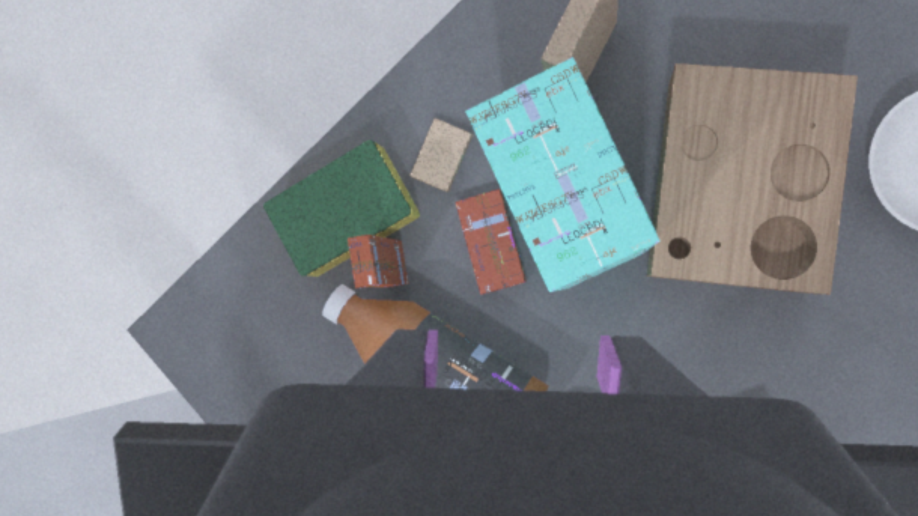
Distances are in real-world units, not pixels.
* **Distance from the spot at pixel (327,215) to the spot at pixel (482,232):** 12.5 centimetres
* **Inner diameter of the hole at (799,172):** 4.0 centimetres
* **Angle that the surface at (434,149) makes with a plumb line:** 90 deg
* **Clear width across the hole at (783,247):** 4.6 centimetres
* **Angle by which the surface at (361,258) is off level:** 0 deg
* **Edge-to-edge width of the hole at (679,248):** 1.6 centimetres
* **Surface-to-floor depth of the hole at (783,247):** 3.0 centimetres
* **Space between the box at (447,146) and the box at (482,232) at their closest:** 1.2 centimetres
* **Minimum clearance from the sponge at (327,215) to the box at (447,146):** 0.9 centimetres
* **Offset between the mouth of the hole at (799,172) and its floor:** 0.7 centimetres
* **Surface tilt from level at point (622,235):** 0 deg
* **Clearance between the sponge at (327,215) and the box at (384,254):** 0.4 centimetres
